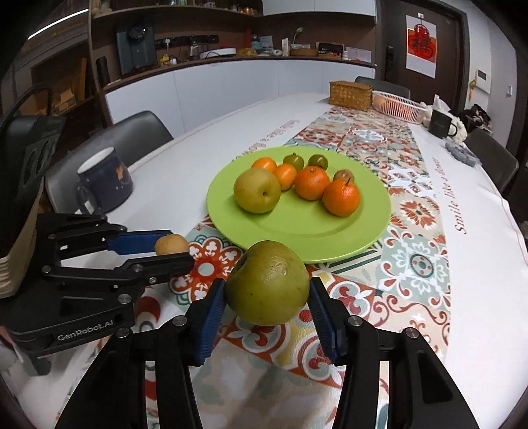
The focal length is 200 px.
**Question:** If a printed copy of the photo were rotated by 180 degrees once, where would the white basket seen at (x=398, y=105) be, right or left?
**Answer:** left

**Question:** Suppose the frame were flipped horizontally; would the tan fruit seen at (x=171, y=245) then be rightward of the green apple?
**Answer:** yes

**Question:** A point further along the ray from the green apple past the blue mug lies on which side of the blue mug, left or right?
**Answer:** left

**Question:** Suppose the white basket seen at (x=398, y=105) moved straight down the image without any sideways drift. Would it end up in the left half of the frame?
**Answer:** no

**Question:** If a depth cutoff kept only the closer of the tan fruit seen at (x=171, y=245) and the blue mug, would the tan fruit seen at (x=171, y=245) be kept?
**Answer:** yes

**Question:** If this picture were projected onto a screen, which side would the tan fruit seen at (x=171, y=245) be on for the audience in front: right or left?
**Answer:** left

